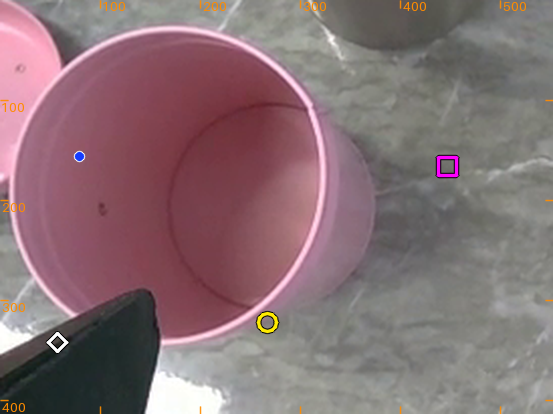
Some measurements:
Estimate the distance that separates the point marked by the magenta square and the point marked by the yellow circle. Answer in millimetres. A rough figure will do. approx 122 mm
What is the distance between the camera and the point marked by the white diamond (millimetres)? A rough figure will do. I'd estimate 121 mm.
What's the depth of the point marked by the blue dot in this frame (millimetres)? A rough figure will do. It's roughly 313 mm from the lens.
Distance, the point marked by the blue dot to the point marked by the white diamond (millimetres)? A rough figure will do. Estimated: 200 mm.
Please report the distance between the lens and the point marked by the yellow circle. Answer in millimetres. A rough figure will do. 413 mm, roughly.
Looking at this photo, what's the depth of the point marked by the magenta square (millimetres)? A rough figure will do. Its depth is about 398 mm.
